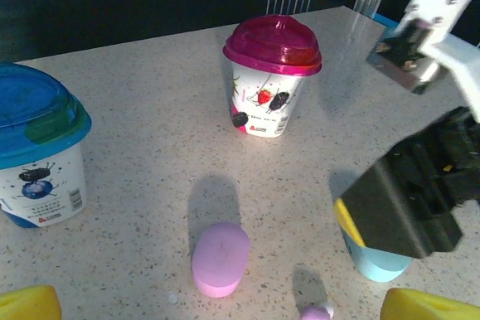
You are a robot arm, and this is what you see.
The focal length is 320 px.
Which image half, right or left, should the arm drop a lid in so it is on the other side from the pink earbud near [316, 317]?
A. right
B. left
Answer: B
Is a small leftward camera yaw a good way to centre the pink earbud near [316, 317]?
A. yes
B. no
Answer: B
